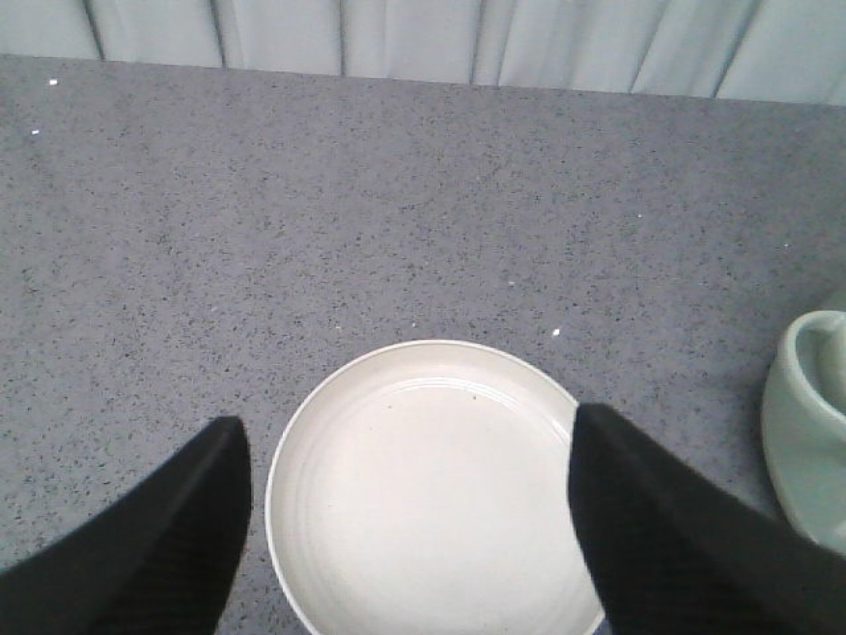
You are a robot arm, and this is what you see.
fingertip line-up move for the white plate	right 0.01 m, down 0.18 m
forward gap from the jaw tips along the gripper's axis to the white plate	0.20 m
